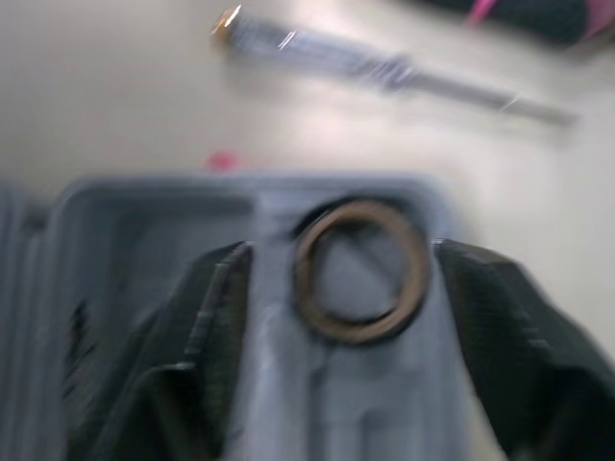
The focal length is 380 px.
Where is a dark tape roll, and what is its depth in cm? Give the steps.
Pixel: (342, 330)
Endpoints: (362, 201), (362, 342)
Apparent size = 342 - 201 = 141 px
True size ≈ 4.3 cm
Depth = focal length · true size / apparent size = 380 · 4.3 / 141 = 11.6 cm
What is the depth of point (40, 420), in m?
0.109
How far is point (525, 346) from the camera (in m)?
0.061
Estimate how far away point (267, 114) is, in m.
0.144
